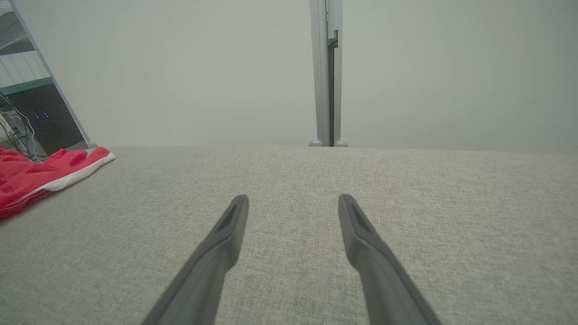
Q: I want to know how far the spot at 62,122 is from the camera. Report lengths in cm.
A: about 154.4 cm
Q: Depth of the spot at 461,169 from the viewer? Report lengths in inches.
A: about 8.9 in
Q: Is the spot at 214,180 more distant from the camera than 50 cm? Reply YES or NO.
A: NO
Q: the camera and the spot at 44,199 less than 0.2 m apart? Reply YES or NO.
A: NO
